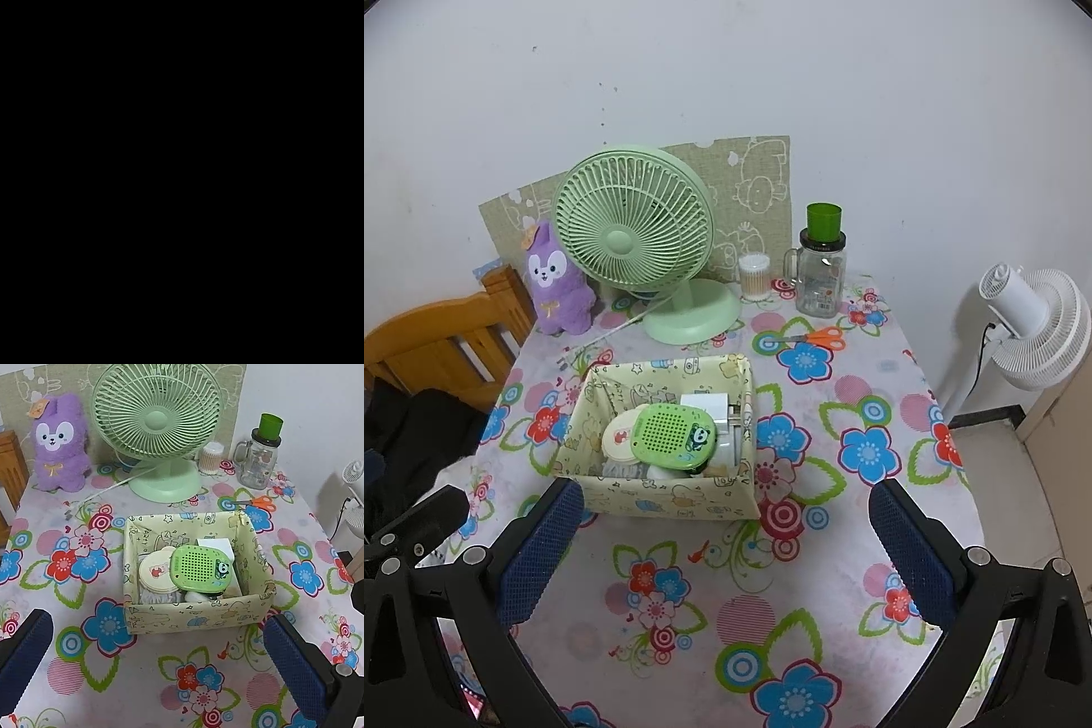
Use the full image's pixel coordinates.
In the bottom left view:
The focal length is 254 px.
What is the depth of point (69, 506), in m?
0.54
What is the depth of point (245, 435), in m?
0.64
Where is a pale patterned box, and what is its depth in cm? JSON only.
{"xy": [197, 616], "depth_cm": 31.2}
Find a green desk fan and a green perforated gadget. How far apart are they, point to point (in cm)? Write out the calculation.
Green desk fan: at (158, 424), depth ≈ 36.4 cm
Green perforated gadget: at (201, 568), depth ≈ 36.7 cm
Difference across the image ≈ 23.1 cm
Depth difference = 36.7 − 36.4 = 0.3 cm
Straight-line distance = √(difference across the image² + depth difference²) = √(23.1² + 0.3²) = 23.1 cm
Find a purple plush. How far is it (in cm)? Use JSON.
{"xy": [60, 445], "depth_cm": 49.3}
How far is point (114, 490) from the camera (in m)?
0.58
